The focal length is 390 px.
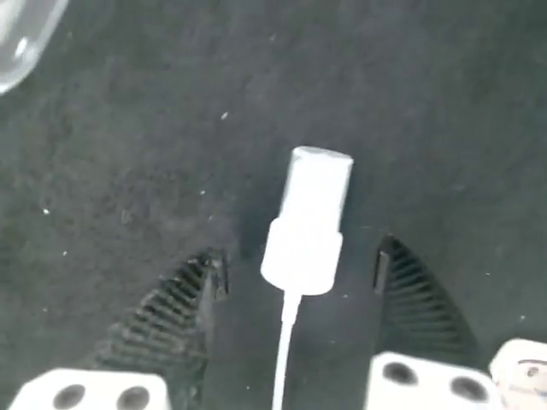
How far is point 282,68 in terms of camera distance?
11.1 cm

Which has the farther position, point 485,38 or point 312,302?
point 312,302

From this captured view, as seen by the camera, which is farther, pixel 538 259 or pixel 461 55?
pixel 538 259

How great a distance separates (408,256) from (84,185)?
0.098 metres

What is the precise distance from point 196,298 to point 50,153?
0.061 meters

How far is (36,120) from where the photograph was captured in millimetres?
110

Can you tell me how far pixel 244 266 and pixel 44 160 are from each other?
0.229 feet

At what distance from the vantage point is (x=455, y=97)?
0.389ft

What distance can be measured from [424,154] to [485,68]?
0.098 ft

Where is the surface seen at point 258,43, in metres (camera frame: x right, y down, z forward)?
(-0.003, -0.044, 0.108)

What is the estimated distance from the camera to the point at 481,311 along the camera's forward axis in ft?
0.487

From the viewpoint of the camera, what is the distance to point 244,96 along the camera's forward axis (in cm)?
11.3

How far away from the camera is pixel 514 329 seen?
15.3cm

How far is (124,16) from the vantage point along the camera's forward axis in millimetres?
103

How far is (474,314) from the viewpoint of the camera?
149 millimetres

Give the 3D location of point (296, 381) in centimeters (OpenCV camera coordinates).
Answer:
(1.1, 7.1, 15.3)

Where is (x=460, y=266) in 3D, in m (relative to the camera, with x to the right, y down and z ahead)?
(0.069, 0.024, 0.141)

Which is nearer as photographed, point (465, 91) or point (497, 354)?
point (465, 91)

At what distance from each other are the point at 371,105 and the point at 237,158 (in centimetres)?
4.4

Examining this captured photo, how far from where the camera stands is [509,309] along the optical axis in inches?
5.87
